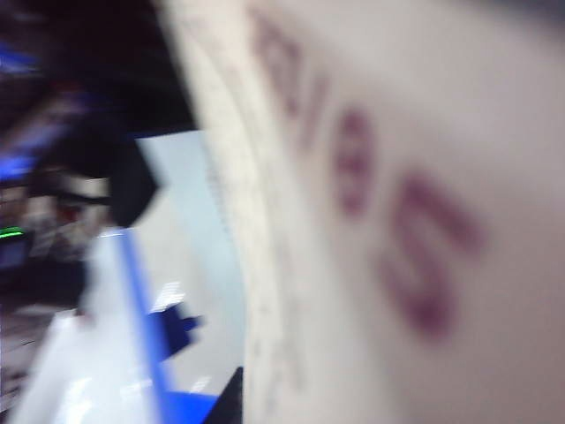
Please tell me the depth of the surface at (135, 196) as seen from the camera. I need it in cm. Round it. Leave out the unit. 126
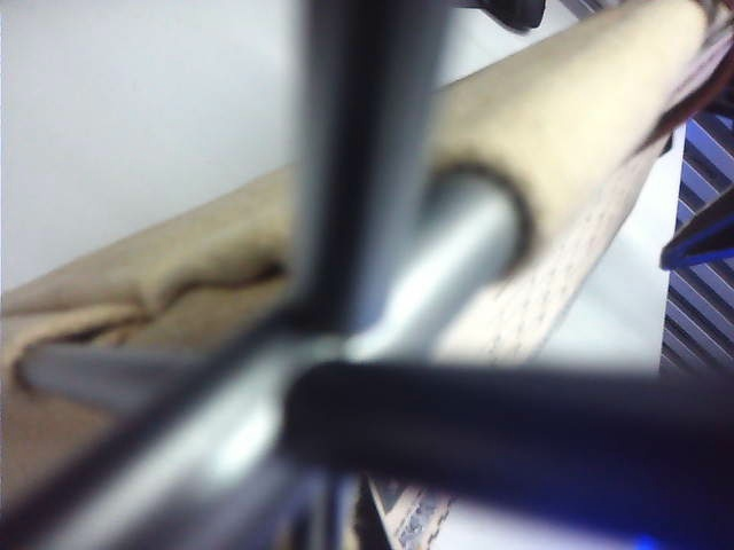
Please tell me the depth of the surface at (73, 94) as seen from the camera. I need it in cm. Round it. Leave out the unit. 19
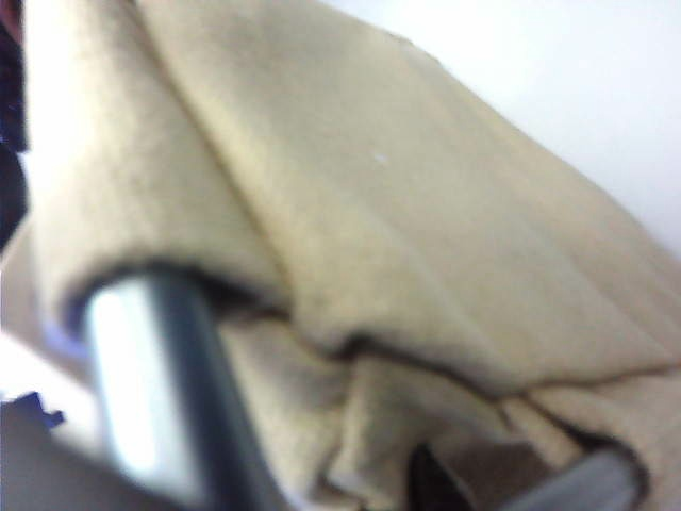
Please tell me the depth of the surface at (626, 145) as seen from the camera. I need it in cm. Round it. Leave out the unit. 17
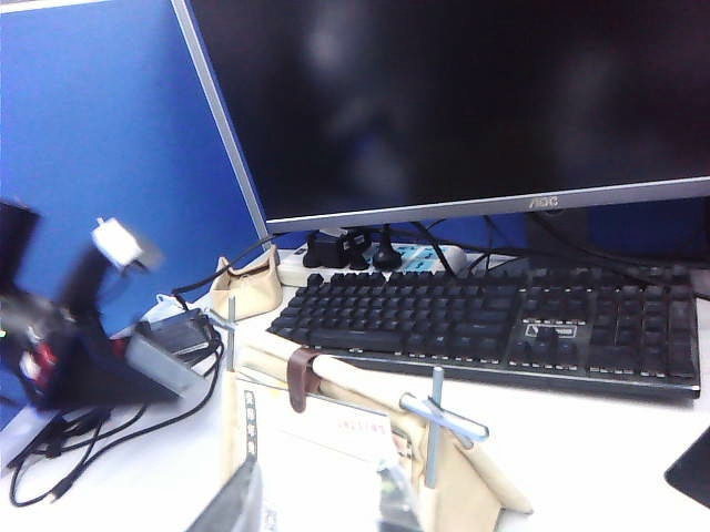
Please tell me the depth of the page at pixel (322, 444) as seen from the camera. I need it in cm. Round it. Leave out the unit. 31
